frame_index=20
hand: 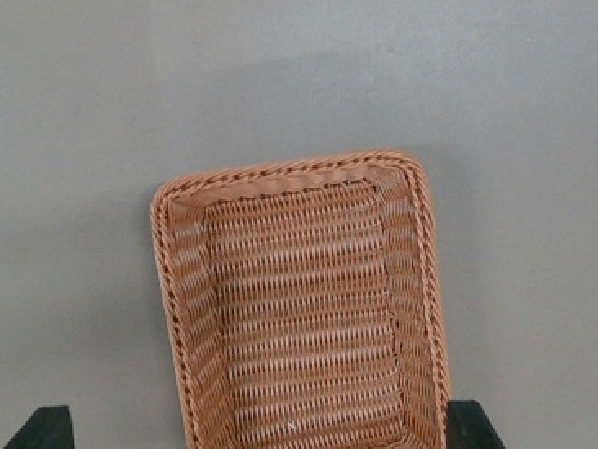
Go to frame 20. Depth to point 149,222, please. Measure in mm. About 612 mm from the camera.
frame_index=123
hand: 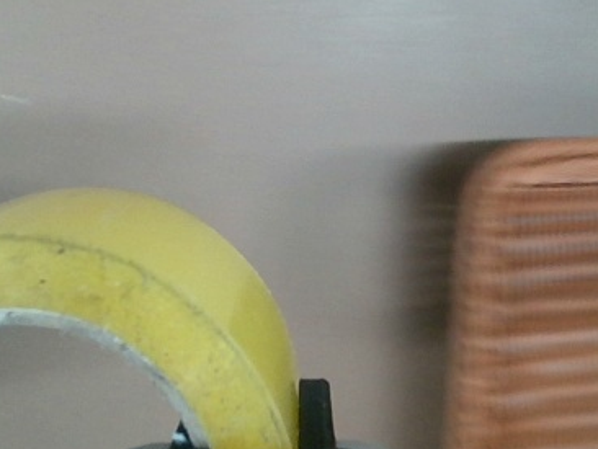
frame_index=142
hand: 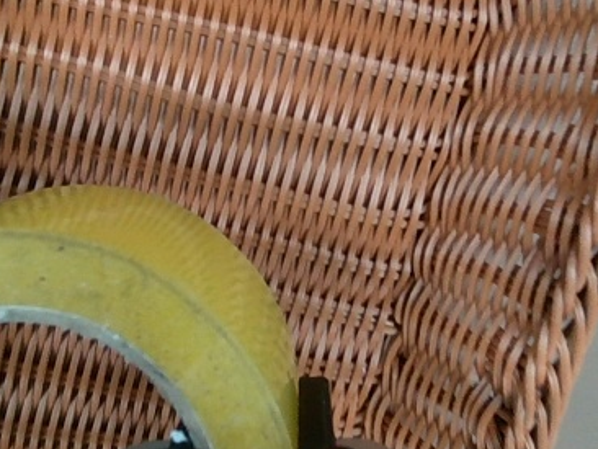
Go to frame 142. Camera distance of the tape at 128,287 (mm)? 113 mm or so.
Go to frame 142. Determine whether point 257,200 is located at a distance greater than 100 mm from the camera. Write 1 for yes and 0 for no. 1
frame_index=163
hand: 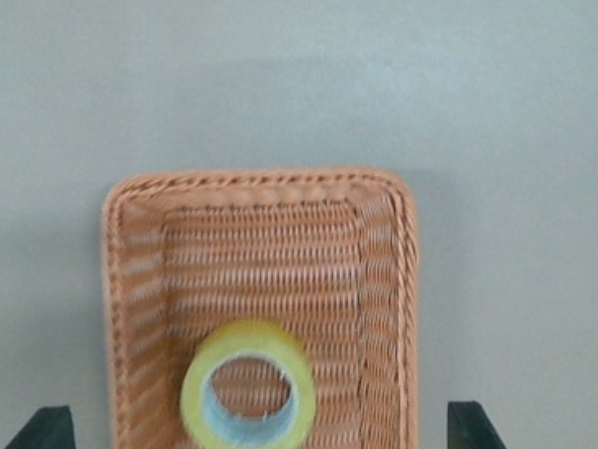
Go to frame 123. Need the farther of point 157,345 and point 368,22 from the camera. That's point 368,22.
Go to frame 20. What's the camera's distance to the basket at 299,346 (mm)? Around 625 mm.
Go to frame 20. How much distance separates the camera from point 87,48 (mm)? That's 583 mm.
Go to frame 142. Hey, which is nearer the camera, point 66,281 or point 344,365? Point 66,281 is closer.
